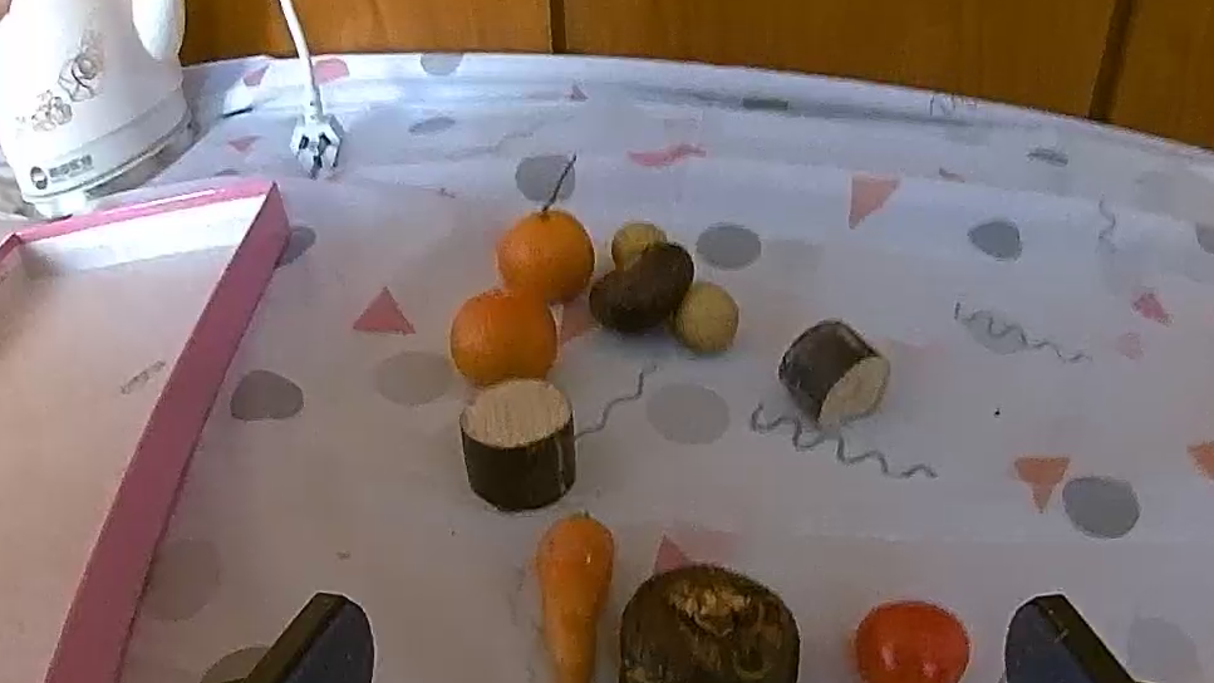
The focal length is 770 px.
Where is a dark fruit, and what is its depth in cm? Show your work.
Pixel: (643, 286)
Edges: (599, 323), (693, 263)
Size in the image = sqrt((693 - 599)^2 + (323 - 263)^2) = 112 px
Actual size ≈ 4.3 cm
Depth = focal length * actual size / size in the image = 770 * 4.3 / 112 = 29.6 cm
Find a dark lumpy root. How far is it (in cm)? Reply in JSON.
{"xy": [711, 647], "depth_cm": 17.7}
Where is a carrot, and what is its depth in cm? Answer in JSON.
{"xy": [571, 593], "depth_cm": 19.8}
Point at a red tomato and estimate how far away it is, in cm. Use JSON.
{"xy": [912, 647], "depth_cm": 18.5}
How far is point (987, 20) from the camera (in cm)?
45.6
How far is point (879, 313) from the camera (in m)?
0.332
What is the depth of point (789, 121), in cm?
46.4
